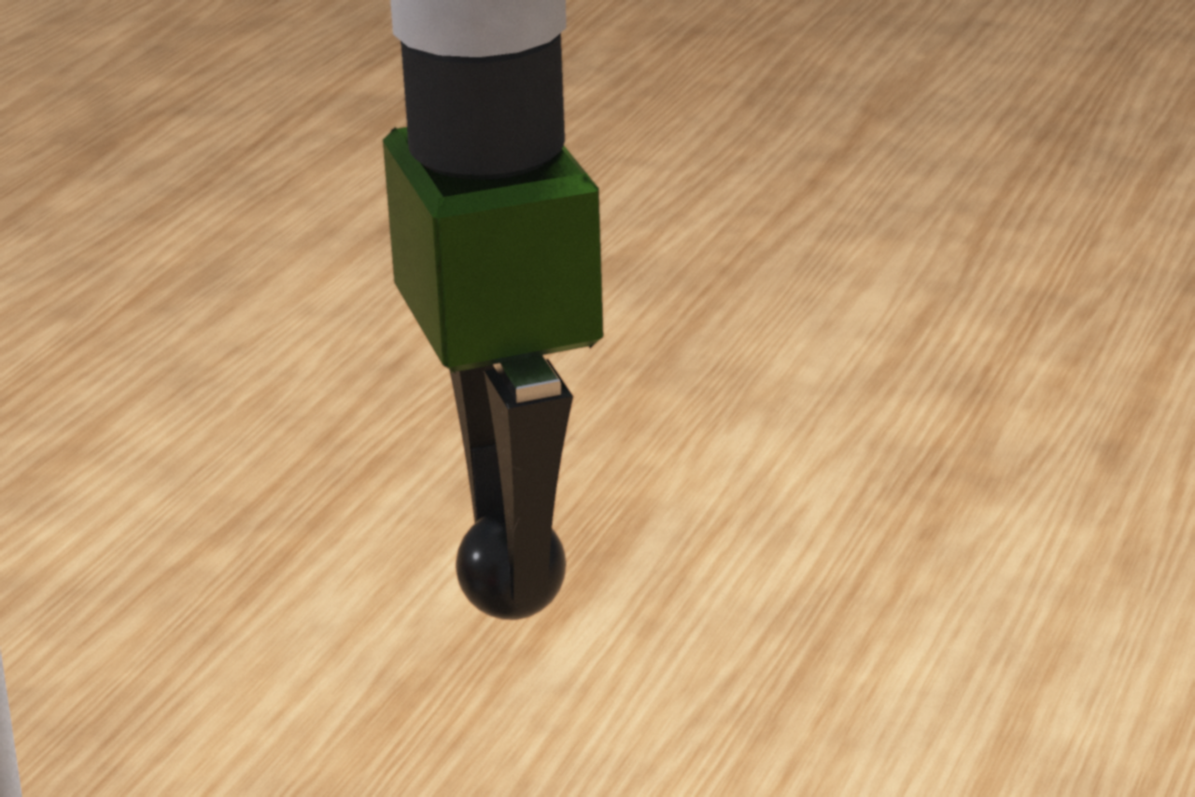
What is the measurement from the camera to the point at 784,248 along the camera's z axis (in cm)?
147.3

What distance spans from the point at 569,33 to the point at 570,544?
0.729 m

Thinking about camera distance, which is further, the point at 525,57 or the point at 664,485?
the point at 664,485

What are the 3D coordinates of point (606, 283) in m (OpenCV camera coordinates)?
(0.005, -0.069, 1.431)

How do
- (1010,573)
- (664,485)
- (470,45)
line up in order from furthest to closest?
1. (664,485)
2. (1010,573)
3. (470,45)

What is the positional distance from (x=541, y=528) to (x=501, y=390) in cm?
6.1

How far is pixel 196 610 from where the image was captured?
3.685 feet

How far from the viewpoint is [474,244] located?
751mm

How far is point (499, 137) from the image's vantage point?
745 millimetres

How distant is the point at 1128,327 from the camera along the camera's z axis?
54.23 inches

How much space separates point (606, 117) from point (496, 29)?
94.2cm

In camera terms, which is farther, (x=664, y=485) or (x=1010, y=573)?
(x=664, y=485)

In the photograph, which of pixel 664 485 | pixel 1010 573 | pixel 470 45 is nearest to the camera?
pixel 470 45

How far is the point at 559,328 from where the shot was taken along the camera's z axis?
0.775 metres

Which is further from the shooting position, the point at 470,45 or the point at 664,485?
the point at 664,485

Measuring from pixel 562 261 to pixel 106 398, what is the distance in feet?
1.975

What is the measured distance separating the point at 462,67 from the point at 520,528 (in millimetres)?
166

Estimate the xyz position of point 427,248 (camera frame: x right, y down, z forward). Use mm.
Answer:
(-54, -48, 759)

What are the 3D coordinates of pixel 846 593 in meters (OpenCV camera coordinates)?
(0.119, 0.093, 1.134)

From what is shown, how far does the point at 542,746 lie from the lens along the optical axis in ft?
3.380

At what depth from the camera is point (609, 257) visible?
146.3cm

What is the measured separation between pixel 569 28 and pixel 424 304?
1.072 metres

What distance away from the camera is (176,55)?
5.816 feet
